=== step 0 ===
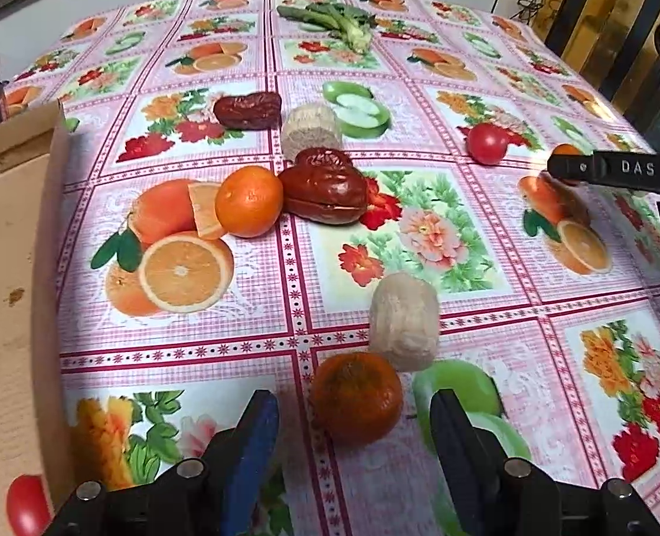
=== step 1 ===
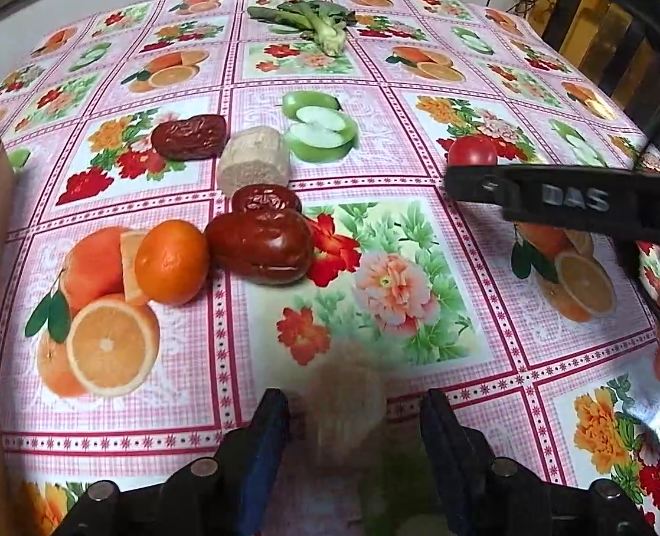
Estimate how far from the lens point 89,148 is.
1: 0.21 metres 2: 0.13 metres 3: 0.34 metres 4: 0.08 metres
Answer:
1
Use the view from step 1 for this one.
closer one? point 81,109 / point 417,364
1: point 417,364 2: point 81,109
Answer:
1
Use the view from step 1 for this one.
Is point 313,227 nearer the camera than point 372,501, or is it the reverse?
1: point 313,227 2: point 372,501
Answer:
2
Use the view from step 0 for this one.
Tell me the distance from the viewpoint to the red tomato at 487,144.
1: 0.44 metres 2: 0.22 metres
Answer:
2
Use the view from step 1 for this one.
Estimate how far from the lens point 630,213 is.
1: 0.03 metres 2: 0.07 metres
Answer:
2
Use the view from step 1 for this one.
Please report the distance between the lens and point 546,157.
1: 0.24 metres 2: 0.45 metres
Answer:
1
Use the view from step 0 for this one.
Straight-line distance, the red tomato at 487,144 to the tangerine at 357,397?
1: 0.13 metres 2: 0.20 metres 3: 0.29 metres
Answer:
2
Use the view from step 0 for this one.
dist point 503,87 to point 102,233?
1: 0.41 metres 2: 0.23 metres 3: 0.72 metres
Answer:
1
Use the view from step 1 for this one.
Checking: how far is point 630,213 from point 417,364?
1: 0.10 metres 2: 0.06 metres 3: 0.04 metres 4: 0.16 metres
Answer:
1
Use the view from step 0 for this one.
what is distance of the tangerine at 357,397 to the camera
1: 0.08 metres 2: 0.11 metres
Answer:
2
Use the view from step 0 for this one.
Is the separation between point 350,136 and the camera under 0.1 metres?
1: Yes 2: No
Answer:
2
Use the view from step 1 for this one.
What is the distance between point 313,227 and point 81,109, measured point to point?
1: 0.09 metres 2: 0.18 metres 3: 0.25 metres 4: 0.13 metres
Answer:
3
